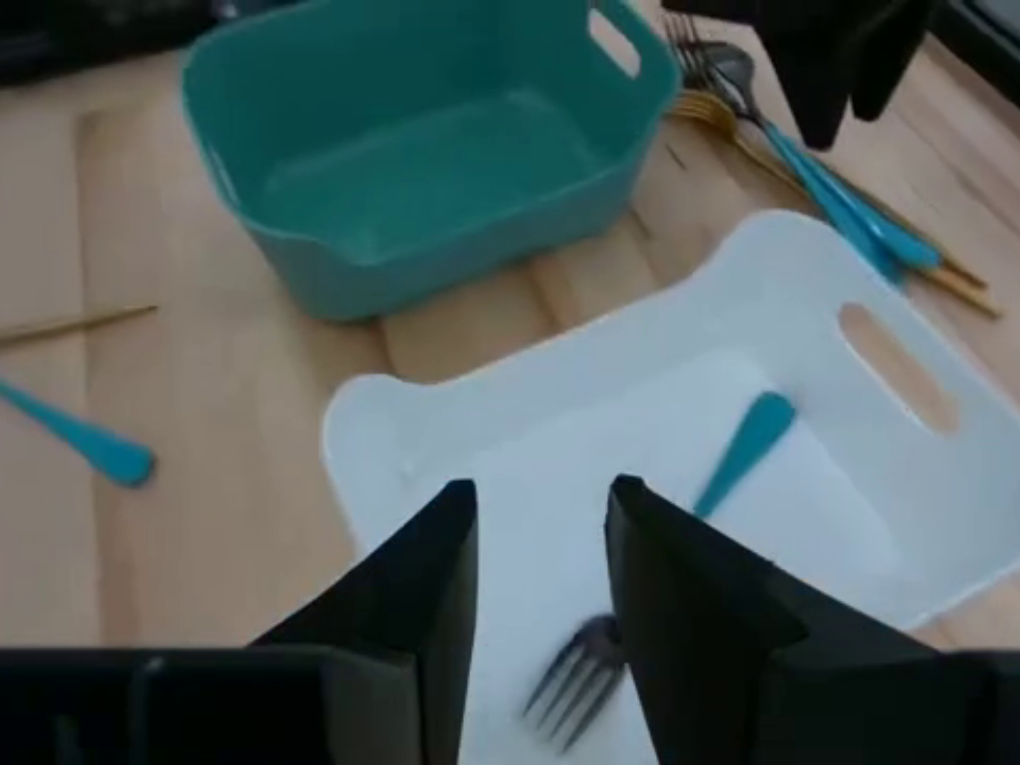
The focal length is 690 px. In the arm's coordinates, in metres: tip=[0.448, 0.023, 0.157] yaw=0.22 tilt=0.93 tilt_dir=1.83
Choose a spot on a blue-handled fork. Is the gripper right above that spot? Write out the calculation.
Blue-handled fork: pixel (746, 443)
Going straight down, the gripper lands at: (538, 682)
Gap right in the image ≈ 0.089 m
Gap up in the image ≈ 0.092 m
Image right, in the arm's axes = (cos(yaw), sin(yaw)) = (cos(0.22), sin(0.22)) = (0.976, 0.218)
Image up, in the arm's axes = (-sin(yaw), cos(yaw)) = (-0.218, 0.976)
Move = gap right * image right + gap up * image up = 0.089 * (0.976, 0.218) + 0.092 * (-0.218, 0.976) = (0.067, 0.109) m
Target = tip + move = (0.448, 0.023) + (0.067, 0.109) = (0.515, 0.132) m
Length of the move = sqrt(0.067^2 + 0.109^2) = 0.128 m
Lined up (within 0.02 m)? 0.128 >= 0.02, so no
